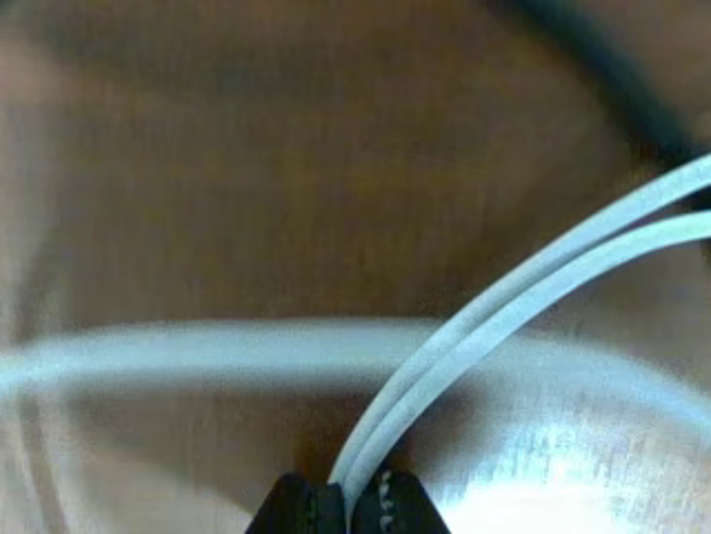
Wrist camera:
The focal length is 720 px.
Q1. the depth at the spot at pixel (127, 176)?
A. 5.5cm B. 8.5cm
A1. B. 8.5cm

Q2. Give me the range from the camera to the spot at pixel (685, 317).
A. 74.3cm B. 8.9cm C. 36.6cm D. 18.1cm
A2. B. 8.9cm

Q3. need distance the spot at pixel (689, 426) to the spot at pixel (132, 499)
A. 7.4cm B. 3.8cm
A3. A. 7.4cm

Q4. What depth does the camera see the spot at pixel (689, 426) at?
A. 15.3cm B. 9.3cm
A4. B. 9.3cm

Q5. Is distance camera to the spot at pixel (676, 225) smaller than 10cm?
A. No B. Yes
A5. B. Yes

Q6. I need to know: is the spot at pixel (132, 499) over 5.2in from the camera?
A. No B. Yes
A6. A. No

